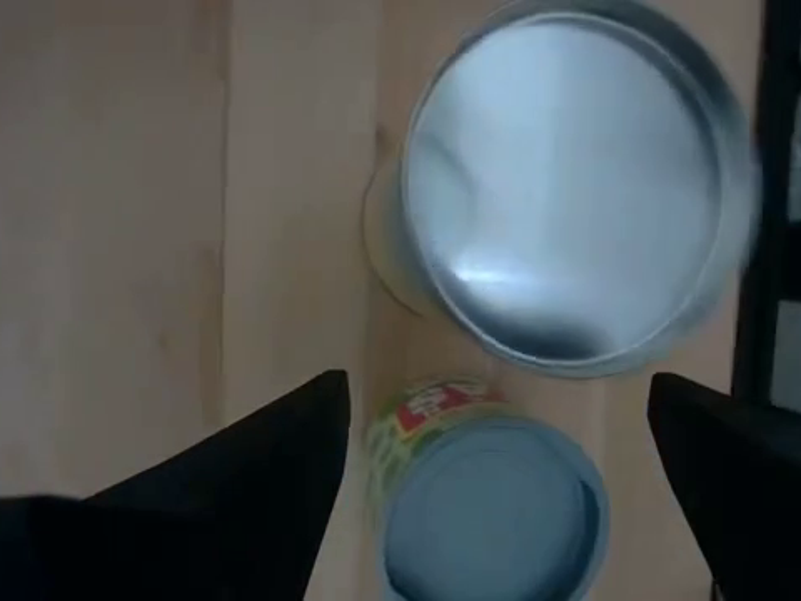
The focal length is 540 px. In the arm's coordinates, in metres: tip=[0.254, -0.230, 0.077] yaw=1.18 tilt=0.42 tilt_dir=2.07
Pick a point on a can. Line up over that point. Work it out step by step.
Can: pixel (486, 493)
Going straight down, the gripper lands at: (426, 356)
Offset right in the image ≈ 0.003 m
Offset up in the image ≈ -0.028 m
Image right, in the arm's axes = (cos(yaw), sin(yaw)) = (cos(1.18), sin(1.18)) = (0.381, 0.925)
Image up, in the arm's axes = (-sin(yaw), cos(yaw)) = (-0.925, 0.381)
Move = offset right × image right + offset up × image up = 0.003 × (0.381, 0.925) + (-0.028) × (-0.925, 0.381) = (0.027, -0.008) m
Goal = tip + move = (0.254, -0.230) + (0.027, -0.008) = (0.281, -0.238) m
Distance to move = √(0.027² + (-0.008)²) = 0.028 m
Lined up already (within 0.02 m)? 0.028 ≥ 0.02, so no
